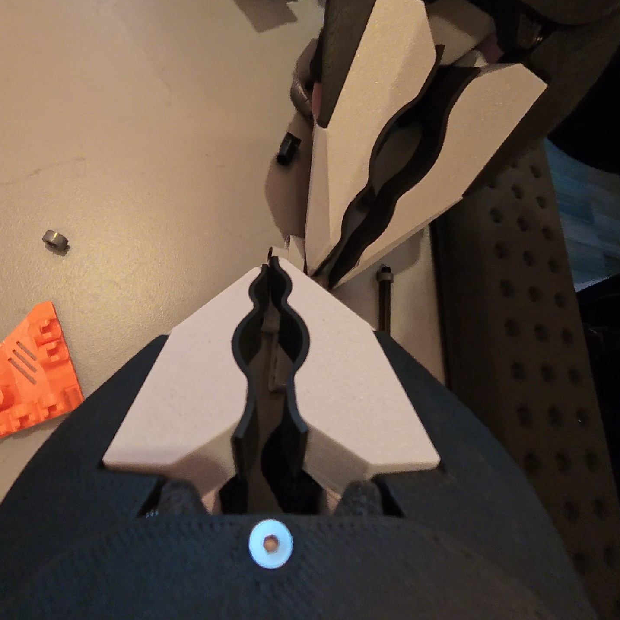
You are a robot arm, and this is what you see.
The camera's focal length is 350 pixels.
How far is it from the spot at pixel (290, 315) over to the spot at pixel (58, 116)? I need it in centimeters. 12.7 centimeters
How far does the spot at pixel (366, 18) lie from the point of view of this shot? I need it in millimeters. 105 millimeters
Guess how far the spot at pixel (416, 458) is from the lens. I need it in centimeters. 6.8 centimeters
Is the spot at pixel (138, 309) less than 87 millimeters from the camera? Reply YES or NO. NO
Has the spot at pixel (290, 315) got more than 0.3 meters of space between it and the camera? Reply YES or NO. NO
